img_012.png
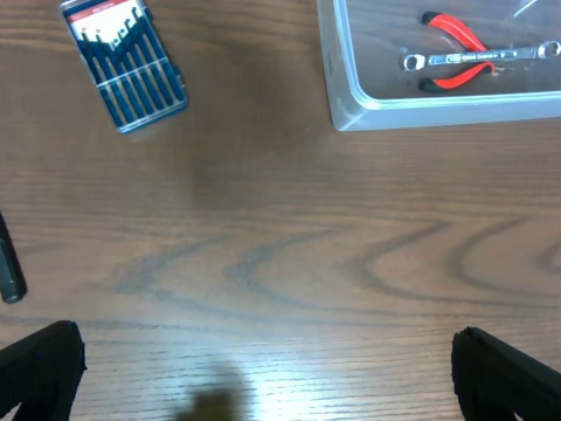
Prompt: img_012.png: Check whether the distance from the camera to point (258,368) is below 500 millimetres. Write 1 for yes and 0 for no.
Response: 1

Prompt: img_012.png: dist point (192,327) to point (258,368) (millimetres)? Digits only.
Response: 69

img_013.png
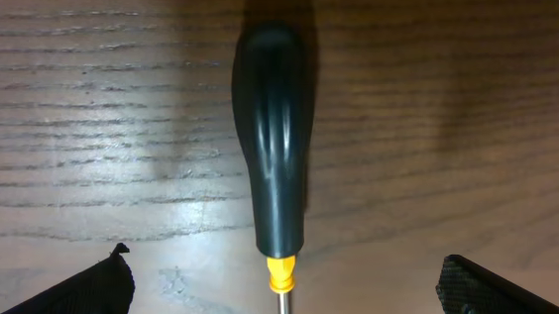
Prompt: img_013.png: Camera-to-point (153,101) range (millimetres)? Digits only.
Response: 102

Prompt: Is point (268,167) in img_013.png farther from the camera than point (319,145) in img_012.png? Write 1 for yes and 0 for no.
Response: 0

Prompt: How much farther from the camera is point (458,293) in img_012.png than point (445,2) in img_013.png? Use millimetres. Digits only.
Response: 277

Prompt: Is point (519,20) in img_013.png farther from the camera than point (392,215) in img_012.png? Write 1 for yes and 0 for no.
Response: 0

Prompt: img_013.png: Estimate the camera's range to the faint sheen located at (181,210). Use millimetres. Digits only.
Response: 122

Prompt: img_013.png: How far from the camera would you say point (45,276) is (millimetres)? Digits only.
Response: 132

